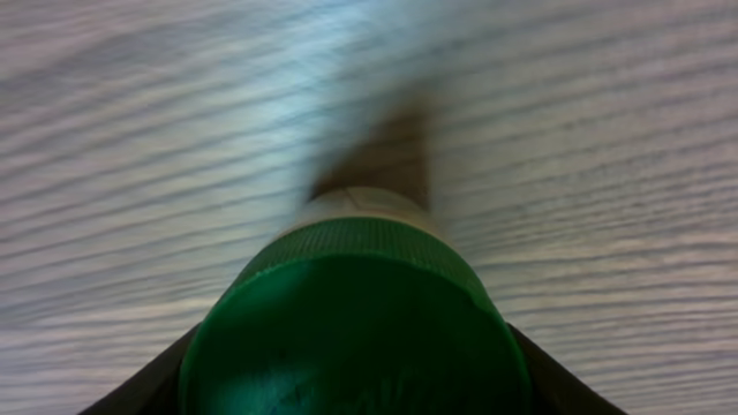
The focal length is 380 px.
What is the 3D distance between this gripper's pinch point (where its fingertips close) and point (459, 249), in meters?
0.089

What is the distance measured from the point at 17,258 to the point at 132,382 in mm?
167

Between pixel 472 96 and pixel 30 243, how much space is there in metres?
0.211

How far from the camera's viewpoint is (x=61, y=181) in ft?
0.538

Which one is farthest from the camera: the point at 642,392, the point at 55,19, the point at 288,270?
the point at 642,392

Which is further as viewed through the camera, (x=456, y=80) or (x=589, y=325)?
(x=589, y=325)

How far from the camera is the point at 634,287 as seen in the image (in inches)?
6.94

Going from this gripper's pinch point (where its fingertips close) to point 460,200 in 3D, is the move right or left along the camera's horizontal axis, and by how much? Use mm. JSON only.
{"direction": "right", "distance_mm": 42}

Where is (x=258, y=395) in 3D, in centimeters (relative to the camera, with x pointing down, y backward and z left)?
(3.6, -7.0, 2.0)

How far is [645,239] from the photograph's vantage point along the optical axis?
0.169 meters

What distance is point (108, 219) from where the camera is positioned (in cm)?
16.9

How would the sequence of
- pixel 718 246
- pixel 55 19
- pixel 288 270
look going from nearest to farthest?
1. pixel 288 270
2. pixel 55 19
3. pixel 718 246

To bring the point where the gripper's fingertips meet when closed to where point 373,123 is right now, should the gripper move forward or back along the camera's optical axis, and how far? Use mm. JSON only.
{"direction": "forward", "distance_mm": 60}

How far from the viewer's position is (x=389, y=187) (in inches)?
6.44

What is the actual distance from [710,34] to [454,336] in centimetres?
16.5

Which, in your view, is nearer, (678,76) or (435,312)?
(435,312)

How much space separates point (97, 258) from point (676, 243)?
26.9cm

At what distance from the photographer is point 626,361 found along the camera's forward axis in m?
0.189

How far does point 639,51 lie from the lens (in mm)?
145

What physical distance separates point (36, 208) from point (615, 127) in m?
0.256

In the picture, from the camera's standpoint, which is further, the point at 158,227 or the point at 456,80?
the point at 158,227

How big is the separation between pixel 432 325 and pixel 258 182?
11.6 centimetres

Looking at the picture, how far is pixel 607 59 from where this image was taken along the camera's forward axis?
0.480 feet

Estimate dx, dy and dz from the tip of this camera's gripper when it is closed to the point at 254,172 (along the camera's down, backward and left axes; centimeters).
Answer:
(-4.9, -6.7, 4.8)

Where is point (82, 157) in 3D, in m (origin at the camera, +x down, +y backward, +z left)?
(-0.021, -0.161, 0.123)

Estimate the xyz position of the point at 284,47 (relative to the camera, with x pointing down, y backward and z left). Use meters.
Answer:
(-0.062, -0.146, 0.032)

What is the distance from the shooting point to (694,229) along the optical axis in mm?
167
